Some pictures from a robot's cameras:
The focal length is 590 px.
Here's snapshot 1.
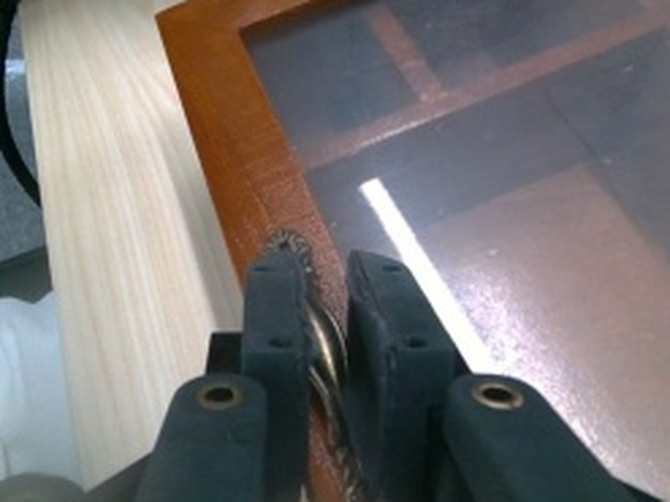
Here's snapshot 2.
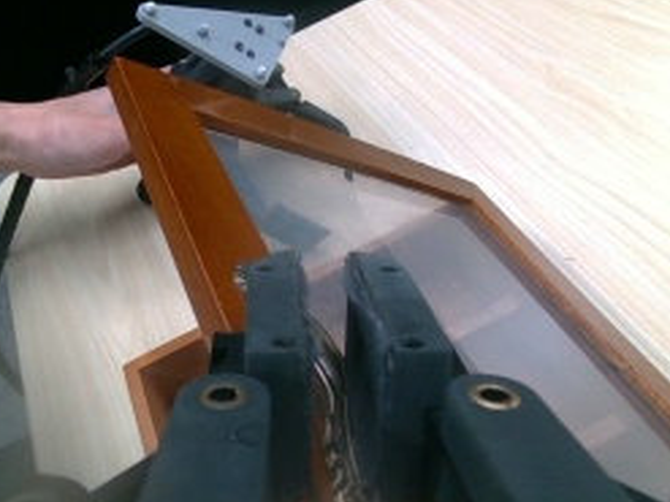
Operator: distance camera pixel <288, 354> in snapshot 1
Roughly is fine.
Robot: 3 inches
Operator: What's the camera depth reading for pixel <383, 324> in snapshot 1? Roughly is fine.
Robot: 3 inches
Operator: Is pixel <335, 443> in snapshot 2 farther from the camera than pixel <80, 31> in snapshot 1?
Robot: No
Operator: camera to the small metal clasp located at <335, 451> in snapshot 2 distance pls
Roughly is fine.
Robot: 4 inches
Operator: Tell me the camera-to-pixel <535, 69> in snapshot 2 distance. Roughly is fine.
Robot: 18 inches
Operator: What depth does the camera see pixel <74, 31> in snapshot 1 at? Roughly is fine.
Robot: 12 inches
